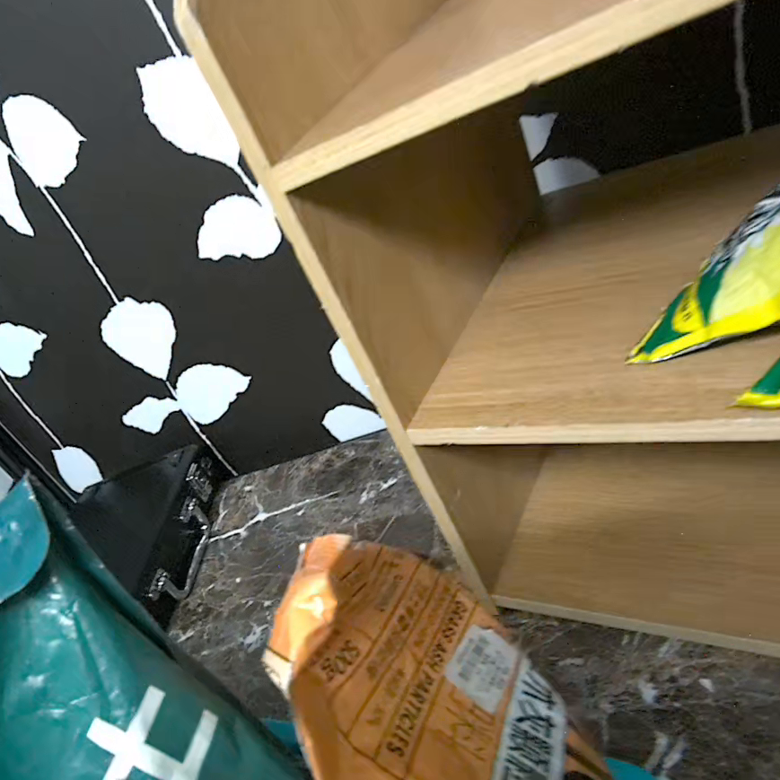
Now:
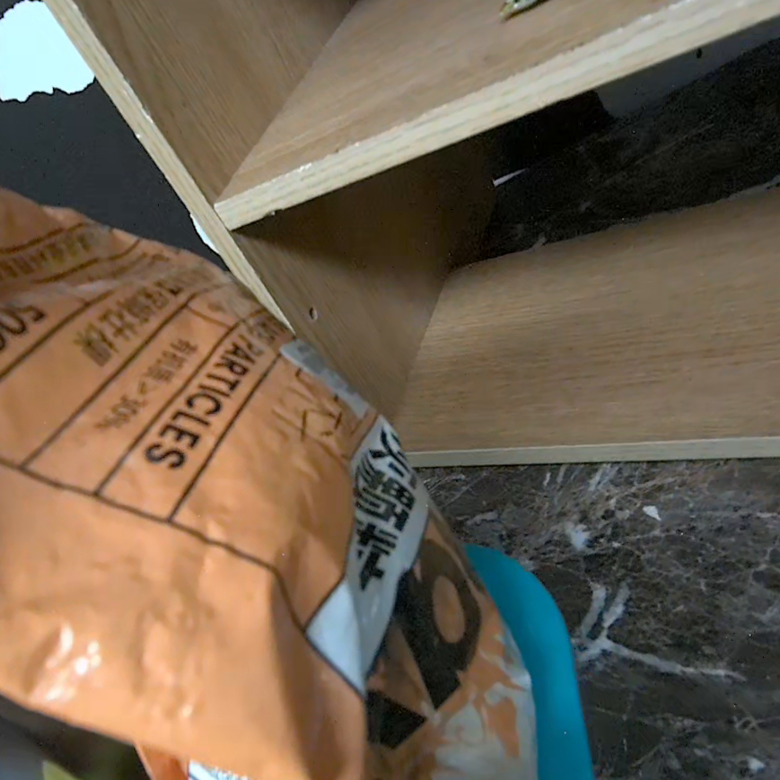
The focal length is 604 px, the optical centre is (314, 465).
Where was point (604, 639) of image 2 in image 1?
[663, 777]
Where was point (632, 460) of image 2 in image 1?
[693, 641]
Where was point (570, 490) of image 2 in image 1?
[643, 653]
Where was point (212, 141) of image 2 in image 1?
[409, 383]
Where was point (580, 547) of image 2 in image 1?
[649, 701]
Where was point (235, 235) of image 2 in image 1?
[417, 447]
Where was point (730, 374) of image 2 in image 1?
[772, 591]
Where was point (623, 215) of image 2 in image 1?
hidden
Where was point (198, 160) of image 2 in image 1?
[400, 398]
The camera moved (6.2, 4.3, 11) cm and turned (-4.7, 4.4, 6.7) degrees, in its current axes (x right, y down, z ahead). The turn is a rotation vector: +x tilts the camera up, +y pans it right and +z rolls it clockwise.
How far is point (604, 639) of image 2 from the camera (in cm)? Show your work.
In image 1: (663, 777)
Lens distortion: small, but non-square pixels can throw off triangulation
Depth by eye ≈ 23.2 cm
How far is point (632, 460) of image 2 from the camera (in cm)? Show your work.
In image 1: (693, 641)
Lens distortion: small, but non-square pixels can throw off triangulation
Depth by eye ≈ 26.9 cm
